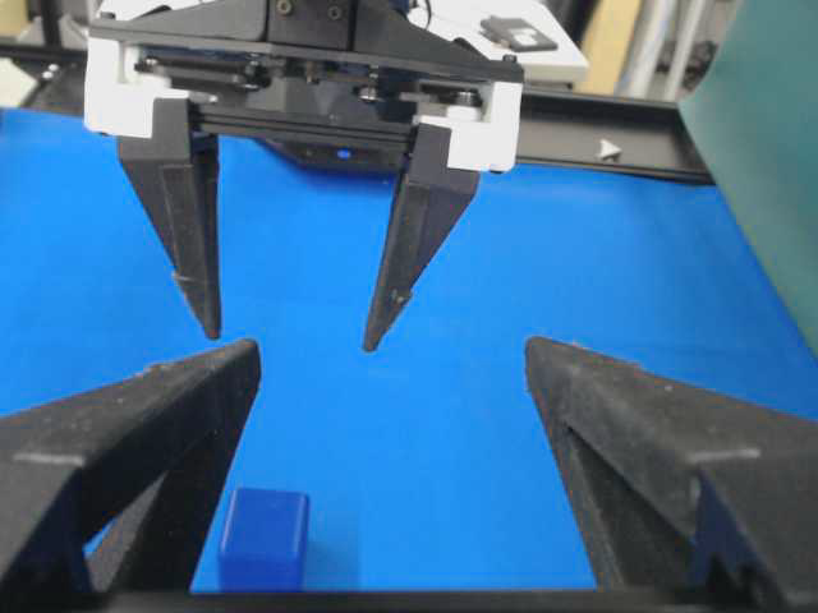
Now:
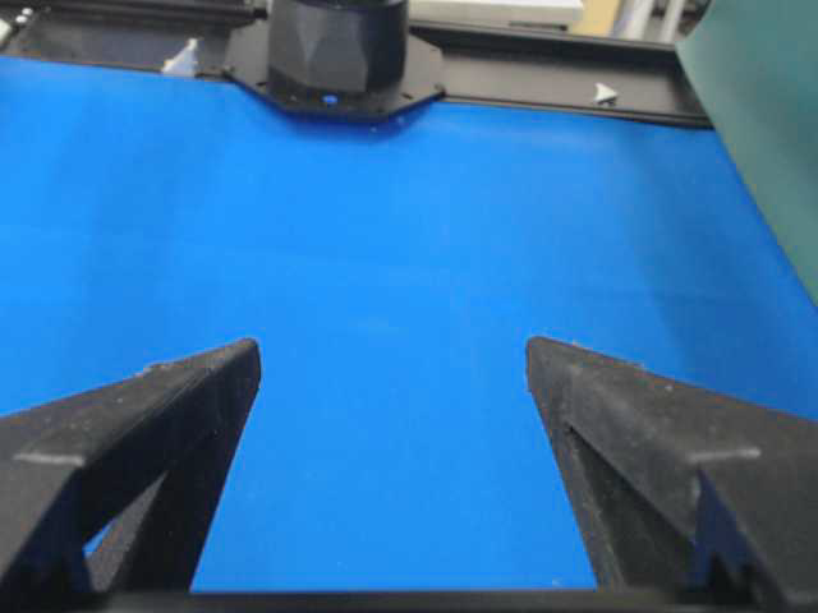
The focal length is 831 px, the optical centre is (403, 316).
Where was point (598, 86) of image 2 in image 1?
[603, 142]
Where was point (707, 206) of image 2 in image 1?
[709, 259]
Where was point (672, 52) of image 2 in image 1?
[675, 111]
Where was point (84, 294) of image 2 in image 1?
[105, 339]
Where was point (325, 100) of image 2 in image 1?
[338, 155]
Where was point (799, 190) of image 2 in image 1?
[798, 246]
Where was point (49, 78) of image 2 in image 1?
[74, 131]
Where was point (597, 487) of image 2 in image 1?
on the gripper
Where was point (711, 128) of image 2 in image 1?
[712, 184]
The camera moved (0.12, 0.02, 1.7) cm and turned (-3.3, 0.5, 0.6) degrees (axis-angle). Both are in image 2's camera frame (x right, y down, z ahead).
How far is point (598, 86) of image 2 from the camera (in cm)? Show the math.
Same point in image 1: (603, 142)
Lens distortion: small
Corrected for the turn = (603, 142) rotated by (3.3, -0.5, -0.6) degrees = (596, 90)
Parallax in y = 90 - 86 = 4 px, too small to triangulate
Estimated depth ≈ 82.4 cm
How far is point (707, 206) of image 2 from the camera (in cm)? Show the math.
Same point in image 1: (709, 259)
Lens distortion: small
Corrected for the turn = (709, 259) rotated by (3.3, -0.5, -0.6) degrees = (702, 208)
Parallax in x = 702 - 707 = -5 px, too small to triangulate
Estimated depth ≈ 69.3 cm
